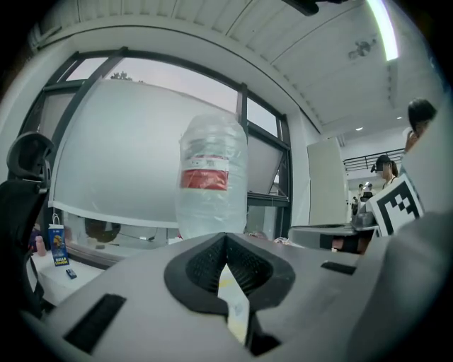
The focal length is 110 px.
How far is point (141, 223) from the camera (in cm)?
63.7
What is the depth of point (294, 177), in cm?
136.6
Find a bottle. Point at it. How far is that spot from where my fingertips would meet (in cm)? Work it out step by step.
Where the fingertips would meet: pixel (233, 229), depth ≈ 11.0 cm
Bottle: pixel (211, 199), depth ≈ 28.4 cm
Ahead = object depth − fingertip depth = 28.4 − 11.0 = 17.4 cm
Right of the fingertips ≈ -4.7 cm
Down from the fingertips ≈ -0.3 cm
Total distance = √(ahead² + right² + down²) = √(17.4² + (-4.7)² + (-0.3)²) = 18.0 cm
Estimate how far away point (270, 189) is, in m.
1.335
